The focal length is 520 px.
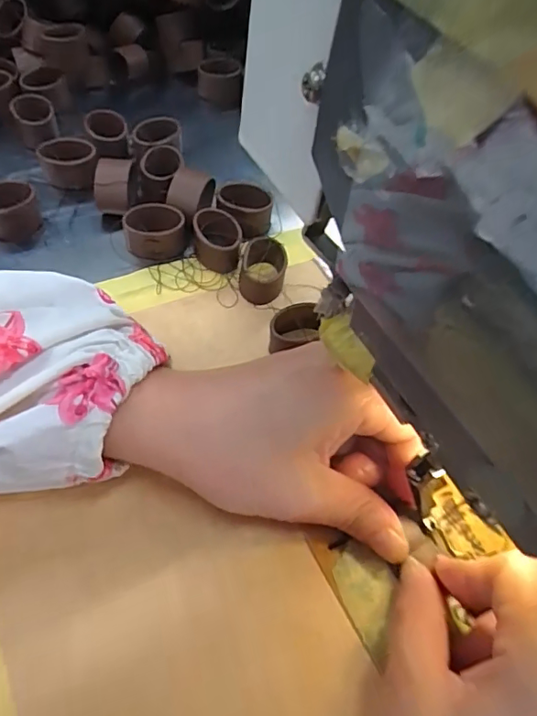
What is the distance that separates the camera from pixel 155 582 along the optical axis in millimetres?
194

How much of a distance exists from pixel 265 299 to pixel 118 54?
0.235 m

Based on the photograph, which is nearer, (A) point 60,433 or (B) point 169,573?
(A) point 60,433

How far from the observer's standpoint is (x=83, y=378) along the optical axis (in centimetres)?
17.4

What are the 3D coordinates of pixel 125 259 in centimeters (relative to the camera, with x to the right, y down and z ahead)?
(-8.2, -5.6, 30.0)

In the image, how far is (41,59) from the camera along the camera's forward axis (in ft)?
1.154

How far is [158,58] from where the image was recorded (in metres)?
0.396

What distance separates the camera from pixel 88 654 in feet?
0.586

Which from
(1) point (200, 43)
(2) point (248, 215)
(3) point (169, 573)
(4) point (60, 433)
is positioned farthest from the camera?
(1) point (200, 43)

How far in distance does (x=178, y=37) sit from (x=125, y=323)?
292 mm

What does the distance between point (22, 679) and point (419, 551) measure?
14.7cm

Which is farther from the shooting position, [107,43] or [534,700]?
[107,43]

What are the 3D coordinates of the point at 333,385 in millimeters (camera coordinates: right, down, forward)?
(23, 10, 186)

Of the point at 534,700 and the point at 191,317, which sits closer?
the point at 534,700

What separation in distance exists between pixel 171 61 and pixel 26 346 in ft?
1.008

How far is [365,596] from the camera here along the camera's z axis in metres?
0.201

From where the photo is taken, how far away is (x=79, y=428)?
171 millimetres

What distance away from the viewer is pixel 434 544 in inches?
8.16

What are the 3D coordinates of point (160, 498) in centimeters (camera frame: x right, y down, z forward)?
(-4.4, 5.8, 21.5)

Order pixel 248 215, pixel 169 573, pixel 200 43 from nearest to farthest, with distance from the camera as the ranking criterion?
1. pixel 169 573
2. pixel 248 215
3. pixel 200 43

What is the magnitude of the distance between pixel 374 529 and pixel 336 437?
0.041 m

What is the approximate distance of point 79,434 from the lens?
0.564 ft

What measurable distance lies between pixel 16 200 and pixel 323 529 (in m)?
0.223
